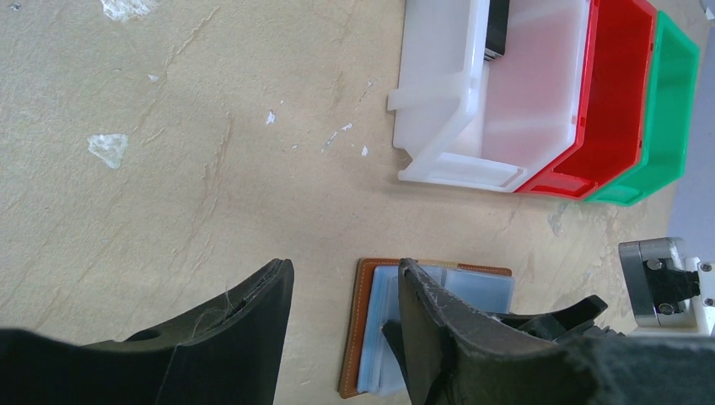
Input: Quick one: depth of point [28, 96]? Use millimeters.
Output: Approximately 159 mm
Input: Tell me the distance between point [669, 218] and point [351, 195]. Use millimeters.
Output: Approximately 635 mm
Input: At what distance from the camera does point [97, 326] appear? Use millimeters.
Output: Approximately 180 mm
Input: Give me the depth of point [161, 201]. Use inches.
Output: Approximately 7.5 in
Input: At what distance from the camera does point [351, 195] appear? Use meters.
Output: Approximately 0.256 m
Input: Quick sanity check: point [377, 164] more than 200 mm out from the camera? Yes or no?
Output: Yes
